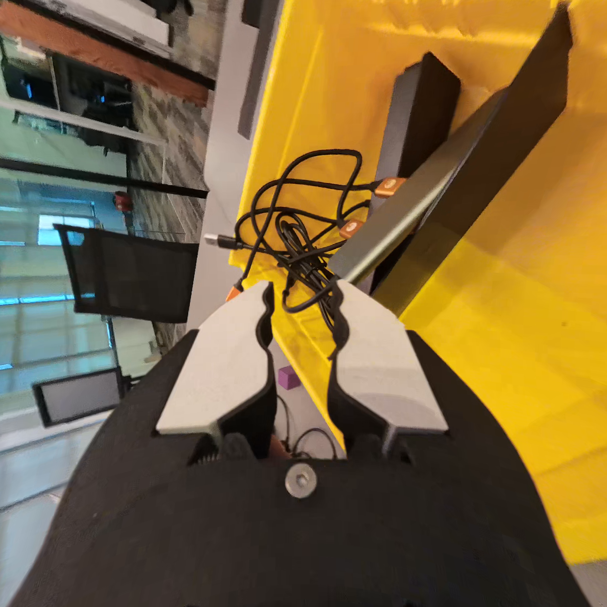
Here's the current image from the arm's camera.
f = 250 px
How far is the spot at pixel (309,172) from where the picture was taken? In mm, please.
About 235 millimetres.
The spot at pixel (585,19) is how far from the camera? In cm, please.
About 9.1 centimetres.
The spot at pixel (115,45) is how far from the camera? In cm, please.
About 126.9 centimetres.
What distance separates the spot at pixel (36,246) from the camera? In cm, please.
About 482.5 centimetres.
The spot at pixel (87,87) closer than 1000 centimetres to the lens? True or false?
True.
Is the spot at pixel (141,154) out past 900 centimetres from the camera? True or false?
False.
